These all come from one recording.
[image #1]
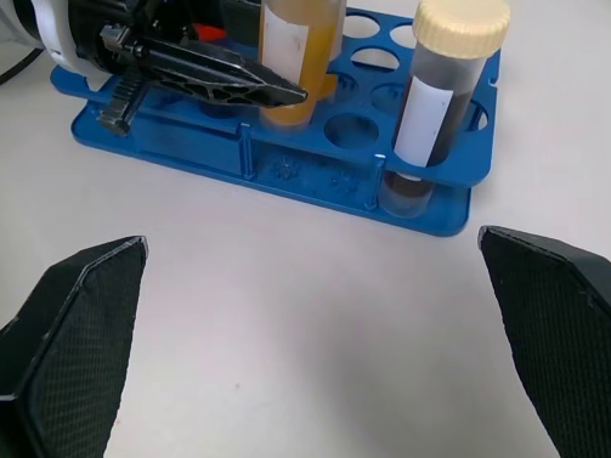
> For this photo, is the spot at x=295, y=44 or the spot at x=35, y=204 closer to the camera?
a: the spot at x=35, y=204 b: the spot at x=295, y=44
b
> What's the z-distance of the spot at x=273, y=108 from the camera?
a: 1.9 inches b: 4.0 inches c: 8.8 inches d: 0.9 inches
c
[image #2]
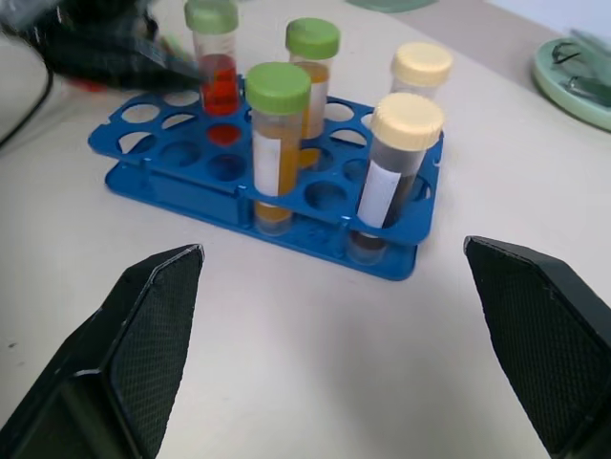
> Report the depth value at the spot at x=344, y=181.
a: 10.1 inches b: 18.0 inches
a
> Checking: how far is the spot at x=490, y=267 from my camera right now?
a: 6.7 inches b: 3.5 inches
b
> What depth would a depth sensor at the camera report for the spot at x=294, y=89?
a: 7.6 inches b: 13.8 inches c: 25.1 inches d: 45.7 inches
a
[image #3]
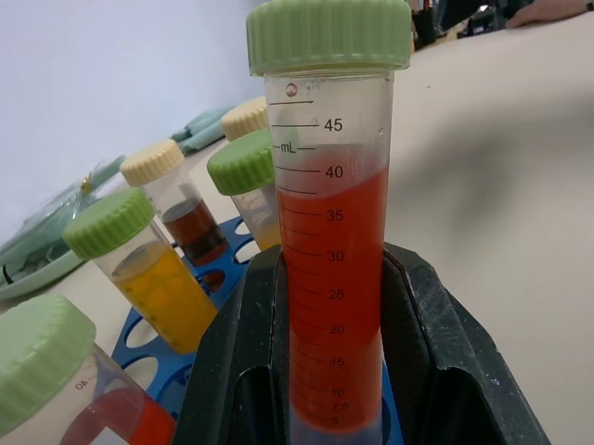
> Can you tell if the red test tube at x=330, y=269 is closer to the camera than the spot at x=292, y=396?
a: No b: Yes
b
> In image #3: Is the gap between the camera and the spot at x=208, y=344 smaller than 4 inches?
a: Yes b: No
a
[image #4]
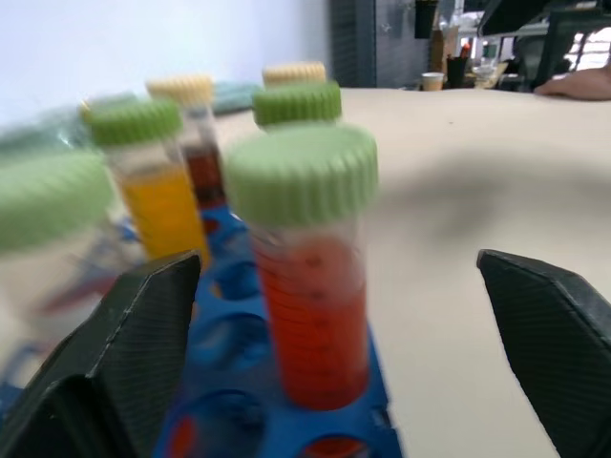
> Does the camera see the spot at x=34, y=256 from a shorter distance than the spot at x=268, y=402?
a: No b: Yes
b
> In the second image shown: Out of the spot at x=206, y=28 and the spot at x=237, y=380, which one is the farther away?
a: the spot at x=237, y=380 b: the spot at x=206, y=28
b
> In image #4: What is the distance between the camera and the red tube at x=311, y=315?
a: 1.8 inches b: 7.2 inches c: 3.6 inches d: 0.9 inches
c
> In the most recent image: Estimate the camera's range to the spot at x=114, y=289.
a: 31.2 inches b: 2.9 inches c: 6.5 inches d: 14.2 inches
b
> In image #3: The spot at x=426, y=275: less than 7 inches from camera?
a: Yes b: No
a
